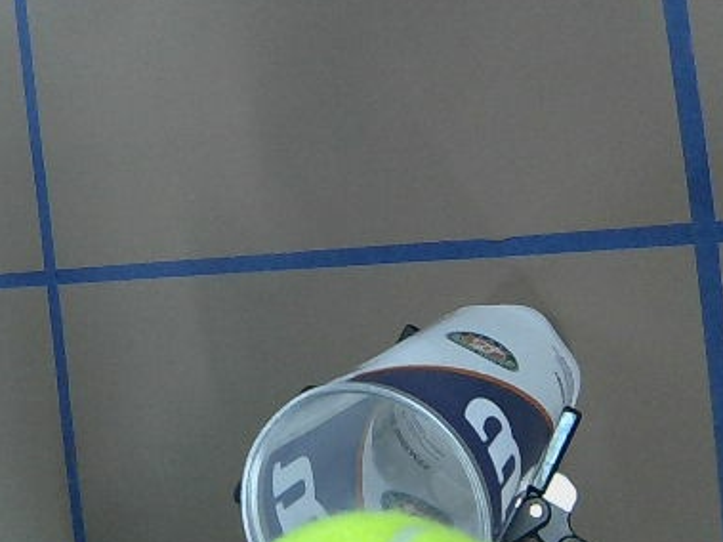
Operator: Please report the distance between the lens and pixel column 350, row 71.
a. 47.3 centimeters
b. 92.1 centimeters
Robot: a.
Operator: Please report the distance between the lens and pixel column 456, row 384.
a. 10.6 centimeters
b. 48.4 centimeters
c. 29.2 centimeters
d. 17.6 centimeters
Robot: c.
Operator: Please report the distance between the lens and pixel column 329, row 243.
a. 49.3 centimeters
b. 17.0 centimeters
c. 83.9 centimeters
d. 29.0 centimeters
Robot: a.
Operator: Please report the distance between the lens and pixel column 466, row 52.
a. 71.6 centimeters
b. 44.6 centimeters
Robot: b.
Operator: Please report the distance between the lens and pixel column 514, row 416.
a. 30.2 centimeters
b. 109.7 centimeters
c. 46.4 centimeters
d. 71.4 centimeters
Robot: a.
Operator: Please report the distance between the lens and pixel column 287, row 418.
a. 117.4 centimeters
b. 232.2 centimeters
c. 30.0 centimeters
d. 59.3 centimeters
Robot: c.
